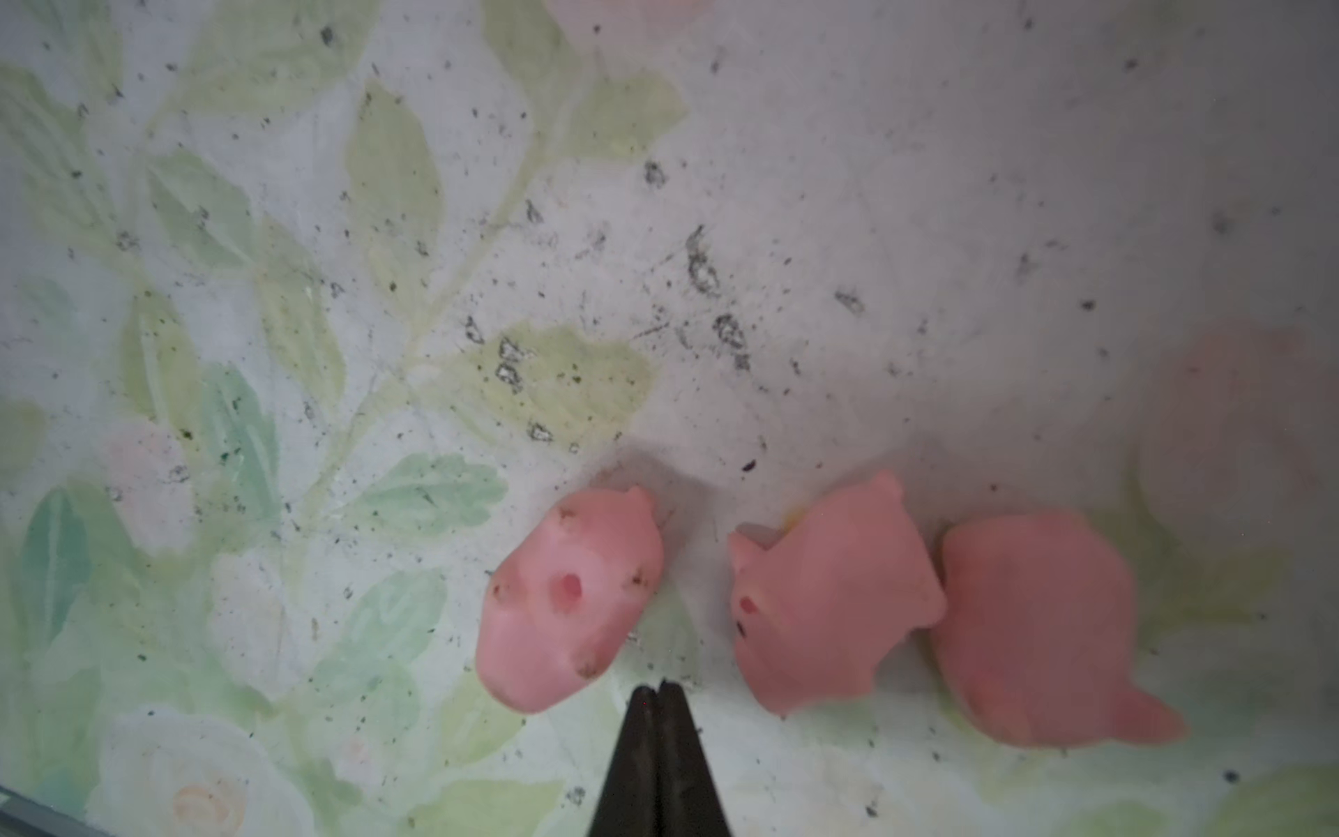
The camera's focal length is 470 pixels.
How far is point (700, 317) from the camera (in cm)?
10.9
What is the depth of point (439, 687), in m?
0.135
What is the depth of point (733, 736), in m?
0.124
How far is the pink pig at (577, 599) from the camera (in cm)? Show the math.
Actual size ≈ 2.9 cm
Opposite edges: (509, 556), (629, 631)
Size in pixels = sqrt((629 - 509)^2 + (631 - 556)^2) = 142 px
Distance from the camera = focal length * actual size / size in pixels = 470 * 2.9 / 142 = 9.6 cm
